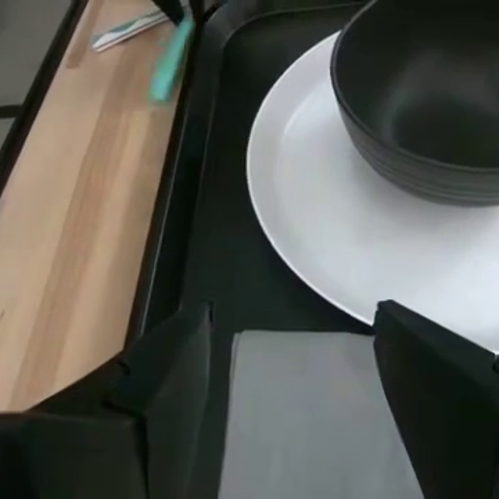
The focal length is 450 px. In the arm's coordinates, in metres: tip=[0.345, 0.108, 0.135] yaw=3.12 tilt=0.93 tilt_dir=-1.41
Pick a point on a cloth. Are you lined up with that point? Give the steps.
Cloth: at (304, 417)
Spot straight below the gripper: (344, 421)
Error right in the image ≈ -0.019 m
Error up in the image ≈ 0.003 m
Image right, in the arm's axes = (cos(yaw), sin(yaw)) = (cos(3.12), sin(3.12)) = (-1.000, 0.022)
Image up, in the arm's axes = (-sin(yaw), cos(yaw)) = (-0.022, -1.000)
Move = error right × image right + error up × image up = -0.019 × (-1.000, 0.022) + 0.003 × (-0.022, -1.000) = (0.019, -0.003) m
Goal = tip + move = (0.345, 0.108) + (0.019, -0.003) = (0.364, 0.105) m
Distance to move = √(0.019² + (-0.003)²) = 0.019 m
Lined up (within 0.02 m)? 0.019 < 0.02, so yes
